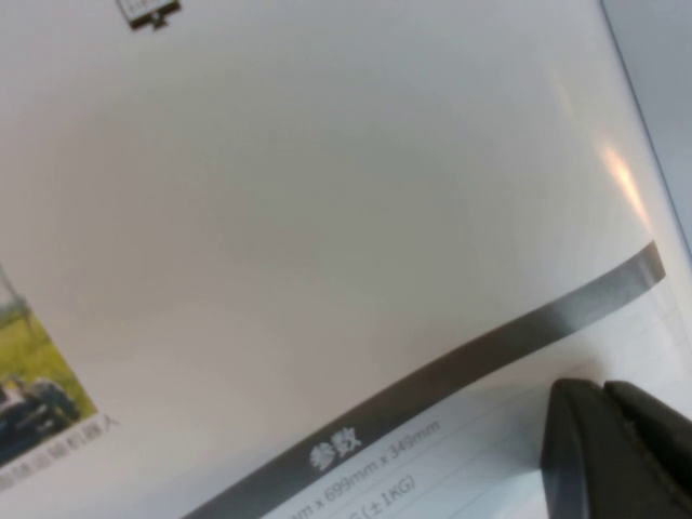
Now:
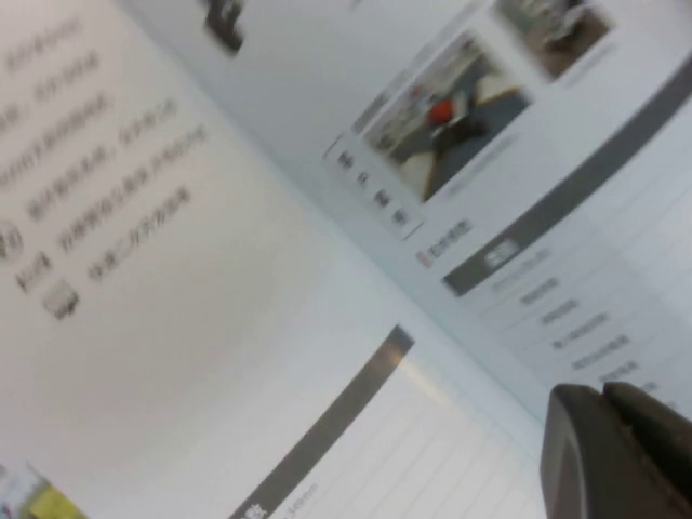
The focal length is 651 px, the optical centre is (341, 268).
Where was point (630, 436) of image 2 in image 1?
on the gripper
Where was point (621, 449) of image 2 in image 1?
on the gripper
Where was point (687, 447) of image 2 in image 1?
on the gripper
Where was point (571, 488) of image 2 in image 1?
on the gripper
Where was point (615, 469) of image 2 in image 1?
on the gripper
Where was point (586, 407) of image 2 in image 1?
on the gripper
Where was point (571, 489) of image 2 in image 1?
on the gripper
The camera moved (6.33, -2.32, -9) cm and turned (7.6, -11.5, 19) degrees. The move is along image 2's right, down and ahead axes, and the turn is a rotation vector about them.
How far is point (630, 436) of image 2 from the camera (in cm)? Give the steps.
Match in image 1: it moves with the camera, so can't triangulate
Depth ~ 9.2 cm
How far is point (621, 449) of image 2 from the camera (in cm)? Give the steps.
Match in image 1: it moves with the camera, so can't triangulate
Depth ~ 8.8 cm
